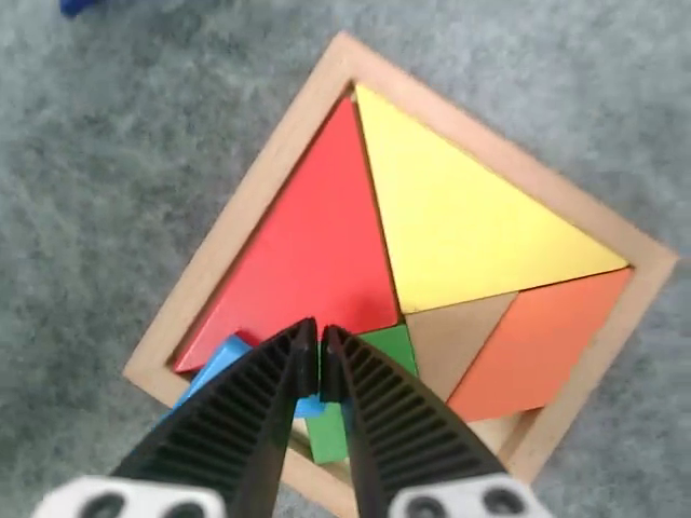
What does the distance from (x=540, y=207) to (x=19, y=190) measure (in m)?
0.16

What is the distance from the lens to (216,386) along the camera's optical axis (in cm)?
9.8

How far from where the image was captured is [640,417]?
0.516 feet

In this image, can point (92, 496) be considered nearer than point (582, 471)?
Yes

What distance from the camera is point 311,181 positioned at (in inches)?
5.72

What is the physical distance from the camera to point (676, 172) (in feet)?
0.51

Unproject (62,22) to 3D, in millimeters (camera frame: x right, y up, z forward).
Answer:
(-92, 74, 152)

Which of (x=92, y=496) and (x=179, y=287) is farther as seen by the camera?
(x=179, y=287)

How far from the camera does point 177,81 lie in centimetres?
15.2

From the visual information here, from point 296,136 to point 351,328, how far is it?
5.9 centimetres

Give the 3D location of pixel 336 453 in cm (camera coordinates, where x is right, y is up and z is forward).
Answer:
(-0.6, -5.8, 14.5)

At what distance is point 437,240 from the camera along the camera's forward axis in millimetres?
144

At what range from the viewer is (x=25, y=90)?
15.2cm

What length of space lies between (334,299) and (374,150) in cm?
4.6

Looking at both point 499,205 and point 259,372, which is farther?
point 499,205

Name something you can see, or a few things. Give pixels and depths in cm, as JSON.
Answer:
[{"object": "tray", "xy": [251, 206], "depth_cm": 14.5}]

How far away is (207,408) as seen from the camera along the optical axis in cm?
9.3

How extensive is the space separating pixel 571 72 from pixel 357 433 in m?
0.13
